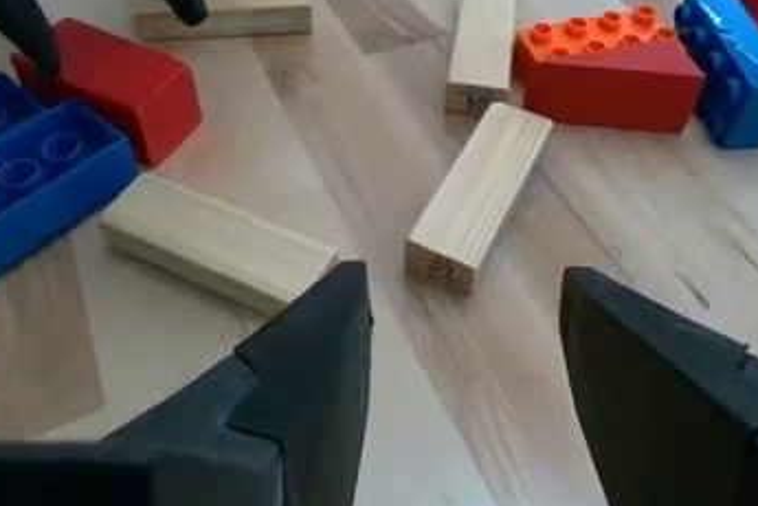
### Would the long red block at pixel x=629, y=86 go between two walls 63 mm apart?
yep

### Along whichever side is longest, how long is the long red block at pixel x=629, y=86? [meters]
0.063

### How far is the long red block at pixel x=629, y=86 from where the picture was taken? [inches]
10.7

